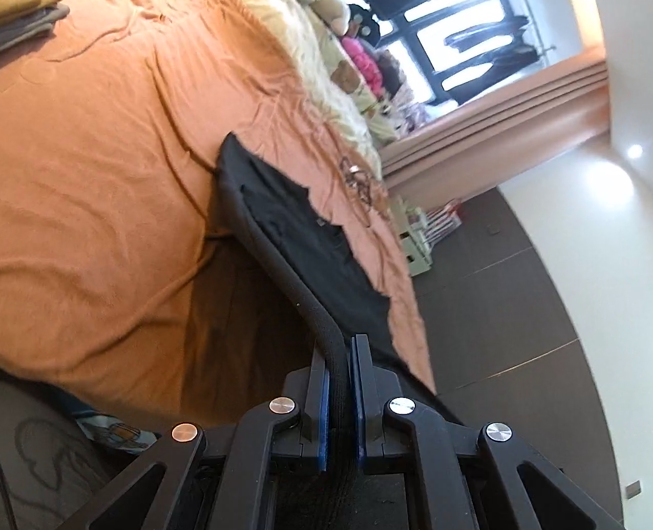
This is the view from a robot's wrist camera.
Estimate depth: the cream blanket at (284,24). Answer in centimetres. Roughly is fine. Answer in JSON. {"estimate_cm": 86}
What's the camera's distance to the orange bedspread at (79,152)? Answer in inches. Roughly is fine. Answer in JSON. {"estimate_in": 10}
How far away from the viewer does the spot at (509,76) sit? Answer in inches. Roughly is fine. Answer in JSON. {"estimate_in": 70}
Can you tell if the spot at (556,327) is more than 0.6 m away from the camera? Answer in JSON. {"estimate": true}
